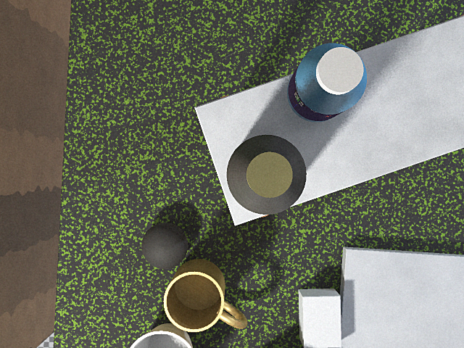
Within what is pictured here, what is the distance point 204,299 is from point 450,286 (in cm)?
30.6

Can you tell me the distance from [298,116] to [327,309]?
31.8 centimetres

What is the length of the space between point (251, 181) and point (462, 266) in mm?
493

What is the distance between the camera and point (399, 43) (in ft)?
1.93

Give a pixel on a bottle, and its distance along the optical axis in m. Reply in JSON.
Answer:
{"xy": [266, 174], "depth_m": 0.450}

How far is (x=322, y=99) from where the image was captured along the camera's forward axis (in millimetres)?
483

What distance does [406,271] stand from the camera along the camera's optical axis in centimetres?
84.8

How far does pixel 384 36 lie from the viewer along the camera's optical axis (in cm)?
87.3

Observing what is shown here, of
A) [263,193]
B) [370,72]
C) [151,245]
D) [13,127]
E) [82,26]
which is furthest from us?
[13,127]

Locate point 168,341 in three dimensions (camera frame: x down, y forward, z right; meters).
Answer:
(0.212, 0.870, -0.080)

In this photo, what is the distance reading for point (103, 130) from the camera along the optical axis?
0.87 metres

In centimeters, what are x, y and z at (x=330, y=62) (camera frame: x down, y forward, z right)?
(-7.4, 45.6, 6.5)

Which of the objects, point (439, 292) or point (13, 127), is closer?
point (439, 292)

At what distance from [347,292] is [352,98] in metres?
0.42

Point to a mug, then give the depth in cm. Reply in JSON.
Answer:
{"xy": [199, 298], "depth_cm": 87.0}

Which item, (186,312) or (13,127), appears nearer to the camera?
(186,312)

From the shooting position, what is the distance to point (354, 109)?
58.9cm

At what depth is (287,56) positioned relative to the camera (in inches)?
34.37

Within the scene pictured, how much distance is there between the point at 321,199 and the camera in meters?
0.87
